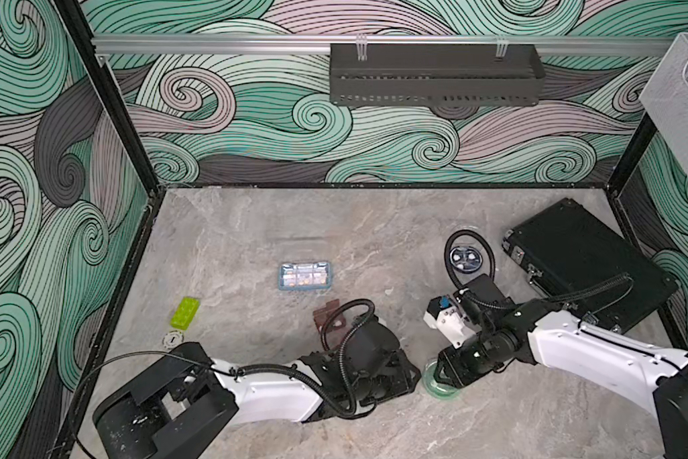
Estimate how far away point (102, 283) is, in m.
1.056
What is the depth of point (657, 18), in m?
0.950
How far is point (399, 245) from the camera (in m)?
1.123
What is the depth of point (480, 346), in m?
0.758
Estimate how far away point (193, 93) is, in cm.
108.5
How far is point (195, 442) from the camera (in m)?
0.454
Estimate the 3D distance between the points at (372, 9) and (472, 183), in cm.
52.8
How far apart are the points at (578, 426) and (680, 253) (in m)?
0.459
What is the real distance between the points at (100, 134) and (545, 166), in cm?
105.4
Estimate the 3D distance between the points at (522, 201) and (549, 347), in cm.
66.9
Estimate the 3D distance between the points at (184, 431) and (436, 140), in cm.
91.0
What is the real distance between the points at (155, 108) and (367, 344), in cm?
77.3
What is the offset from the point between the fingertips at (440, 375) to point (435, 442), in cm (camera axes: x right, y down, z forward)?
-1.3, 10.6, -3.2
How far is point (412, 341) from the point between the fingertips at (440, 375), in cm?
11.8
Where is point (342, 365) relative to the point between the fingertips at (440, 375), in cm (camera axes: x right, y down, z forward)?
-16.7, -6.8, -17.4
